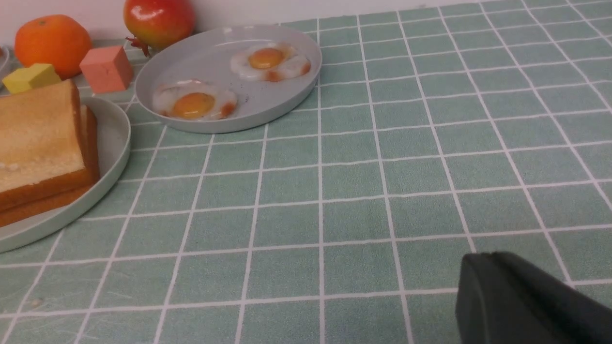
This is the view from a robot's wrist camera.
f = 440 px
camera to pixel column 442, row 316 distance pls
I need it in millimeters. 243
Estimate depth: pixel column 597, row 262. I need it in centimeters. 25.5
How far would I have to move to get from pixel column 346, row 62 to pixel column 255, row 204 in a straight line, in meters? 0.210
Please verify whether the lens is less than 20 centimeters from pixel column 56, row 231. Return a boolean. False
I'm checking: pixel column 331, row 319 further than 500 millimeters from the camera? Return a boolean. False
